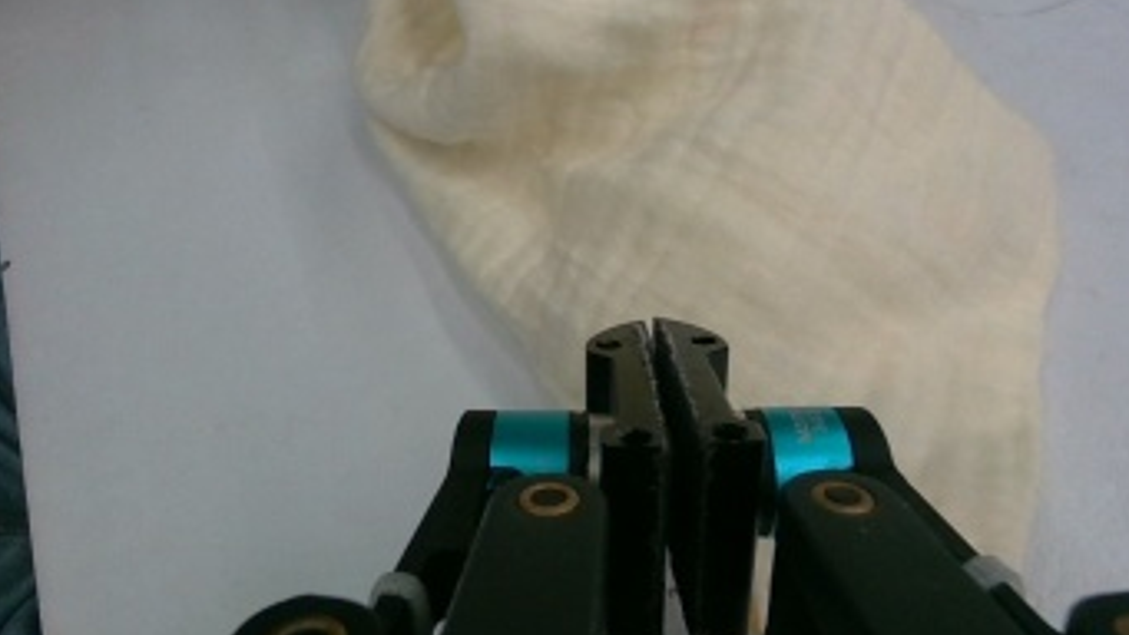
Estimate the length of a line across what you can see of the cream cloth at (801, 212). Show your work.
Physical span ≈ 16.8 cm
Opposite edges: (363, 56), (1043, 299)
Span in pixels = √((1043 - 363)² + (299 - 56)²) = 722 px
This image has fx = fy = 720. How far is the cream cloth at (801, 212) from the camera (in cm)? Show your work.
Depth = focal length · physical span / span in pixels = 720 · 16.8 / 722 = 16.8 cm
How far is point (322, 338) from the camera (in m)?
0.16
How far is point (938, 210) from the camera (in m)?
0.16
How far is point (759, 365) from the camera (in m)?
0.13
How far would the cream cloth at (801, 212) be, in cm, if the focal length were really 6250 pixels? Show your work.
Depth = focal length · physical span / span in pixels = 6250 · 16.8 / 722 = 145.4 cm
